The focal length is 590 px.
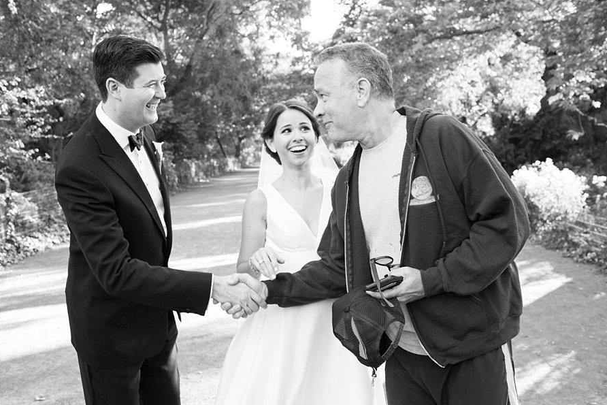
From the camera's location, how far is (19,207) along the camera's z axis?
37.8 ft

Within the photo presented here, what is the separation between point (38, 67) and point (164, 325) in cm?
1167

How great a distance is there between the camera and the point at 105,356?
9.46 feet

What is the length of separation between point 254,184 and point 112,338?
27.3 metres

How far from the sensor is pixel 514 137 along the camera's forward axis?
20775mm

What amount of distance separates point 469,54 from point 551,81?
3.24 meters

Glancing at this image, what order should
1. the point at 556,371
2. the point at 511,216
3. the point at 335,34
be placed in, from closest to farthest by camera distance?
the point at 511,216, the point at 556,371, the point at 335,34

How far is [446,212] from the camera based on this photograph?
7.87ft

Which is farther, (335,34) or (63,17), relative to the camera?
(335,34)

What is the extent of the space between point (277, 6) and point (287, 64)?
11.2 metres

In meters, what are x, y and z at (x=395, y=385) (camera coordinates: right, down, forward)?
(0.43, 0.84, 2.71)

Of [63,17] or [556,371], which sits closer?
[556,371]

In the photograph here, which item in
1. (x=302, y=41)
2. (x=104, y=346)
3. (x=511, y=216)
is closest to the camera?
(x=511, y=216)

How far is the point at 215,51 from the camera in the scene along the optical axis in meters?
27.0

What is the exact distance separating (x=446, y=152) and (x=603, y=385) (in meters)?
3.56

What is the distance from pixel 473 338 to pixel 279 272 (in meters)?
1.43

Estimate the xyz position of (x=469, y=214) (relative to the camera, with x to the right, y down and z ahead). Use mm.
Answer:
(675, 50, 2380)

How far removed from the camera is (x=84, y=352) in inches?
114

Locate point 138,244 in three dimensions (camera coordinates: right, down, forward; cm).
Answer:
(-84, 21, 298)

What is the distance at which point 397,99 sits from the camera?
52.8ft

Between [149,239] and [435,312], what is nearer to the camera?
[435,312]

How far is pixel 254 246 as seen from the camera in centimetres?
395

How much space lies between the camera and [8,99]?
1131 cm
